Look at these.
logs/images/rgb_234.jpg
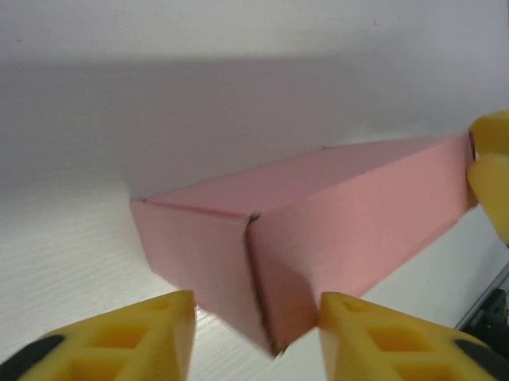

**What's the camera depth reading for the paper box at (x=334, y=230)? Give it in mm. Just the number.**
104

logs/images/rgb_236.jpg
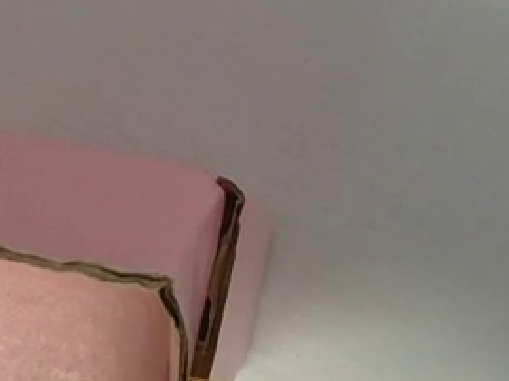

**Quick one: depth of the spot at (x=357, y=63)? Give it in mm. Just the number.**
202

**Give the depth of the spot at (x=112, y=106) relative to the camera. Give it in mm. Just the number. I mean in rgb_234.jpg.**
150

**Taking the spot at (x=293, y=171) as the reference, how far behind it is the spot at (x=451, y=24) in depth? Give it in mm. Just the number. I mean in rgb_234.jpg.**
211

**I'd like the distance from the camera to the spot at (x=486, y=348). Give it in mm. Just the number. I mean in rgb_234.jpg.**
61

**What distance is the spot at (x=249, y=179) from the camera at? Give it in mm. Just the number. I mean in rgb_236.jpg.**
200

